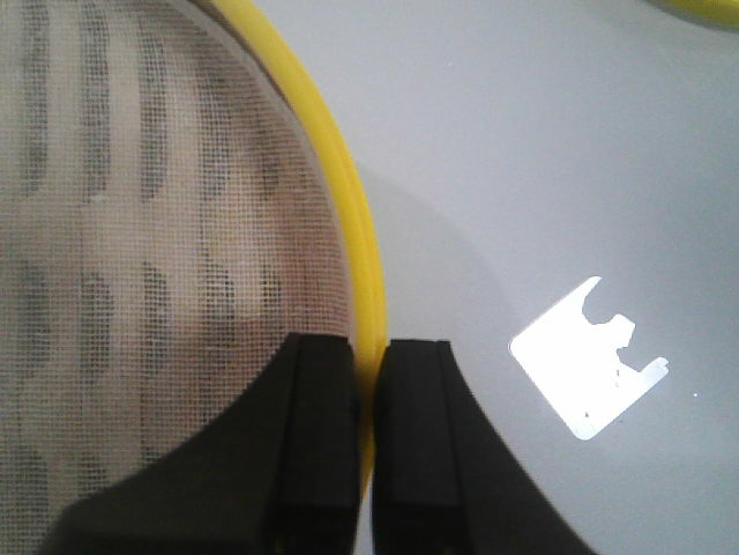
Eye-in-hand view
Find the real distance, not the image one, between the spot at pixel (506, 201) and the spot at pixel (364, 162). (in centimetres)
Around 6.5 centimetres.
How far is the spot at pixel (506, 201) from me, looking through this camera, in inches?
It's 9.9 inches away.
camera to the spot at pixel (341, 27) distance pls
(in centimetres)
I'd estimate 25.4 centimetres.
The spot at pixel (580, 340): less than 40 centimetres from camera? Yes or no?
yes
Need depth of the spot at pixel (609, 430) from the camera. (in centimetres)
The spot at pixel (609, 430) sits about 24.3 centimetres away.
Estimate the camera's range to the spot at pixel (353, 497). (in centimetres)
7.4 centimetres.
